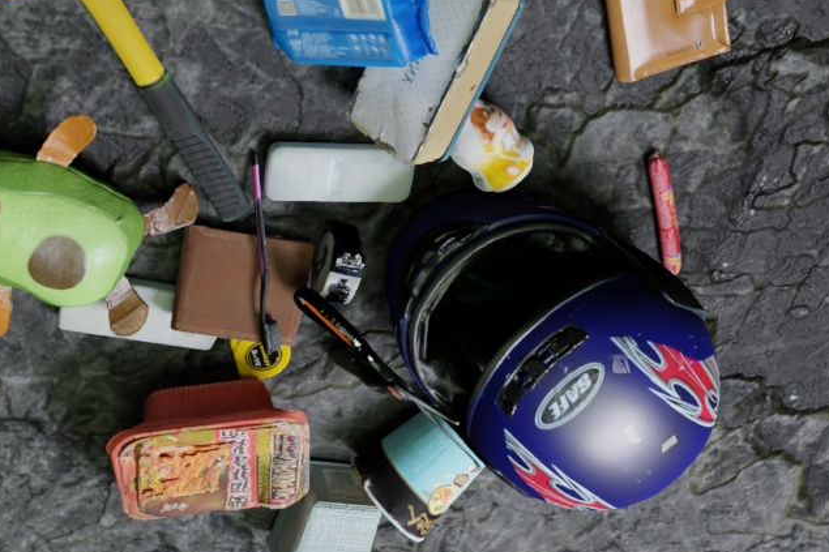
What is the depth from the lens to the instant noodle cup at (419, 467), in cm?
122.1
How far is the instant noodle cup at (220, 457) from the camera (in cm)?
115.4
